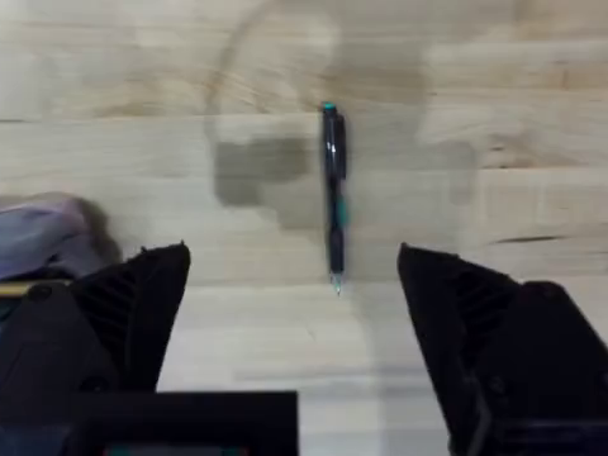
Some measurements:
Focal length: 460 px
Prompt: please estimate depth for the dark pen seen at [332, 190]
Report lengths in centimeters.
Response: The depth is 35.3 centimeters.

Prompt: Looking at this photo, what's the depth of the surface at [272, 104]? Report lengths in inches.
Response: That's 13.3 inches.

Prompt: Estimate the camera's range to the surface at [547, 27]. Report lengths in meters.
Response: It's about 0.328 meters away.

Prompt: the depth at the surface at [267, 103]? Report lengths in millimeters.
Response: The camera is 337 millimeters from the surface at [267, 103].

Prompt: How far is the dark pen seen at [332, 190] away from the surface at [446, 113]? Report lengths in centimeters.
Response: Just about 10.1 centimeters.

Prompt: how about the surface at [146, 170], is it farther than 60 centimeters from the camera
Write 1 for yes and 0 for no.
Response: 0

